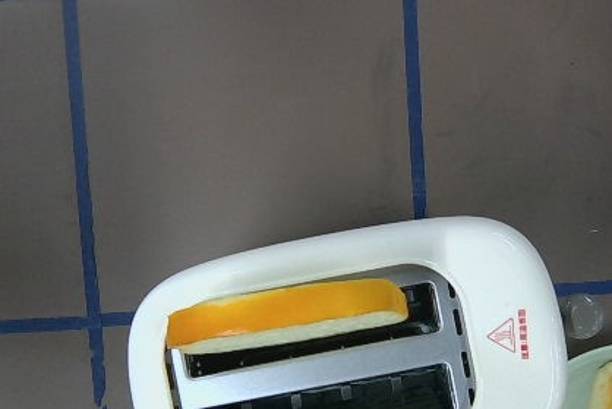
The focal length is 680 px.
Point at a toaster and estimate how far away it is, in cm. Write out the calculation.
Pixel: (445, 390)
Opposite edges: (134, 404), (559, 319)
Size in pixels = √((559 − 134)² + (404 − 319)²) = 433 px
Real size ≈ 21.7 cm
Depth = focal length × real size ÷ size in pixels = 680 × 21.7 ÷ 433 = 34.1 cm
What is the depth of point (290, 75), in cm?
49.2
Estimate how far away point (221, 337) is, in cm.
27.3
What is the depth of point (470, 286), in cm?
33.9
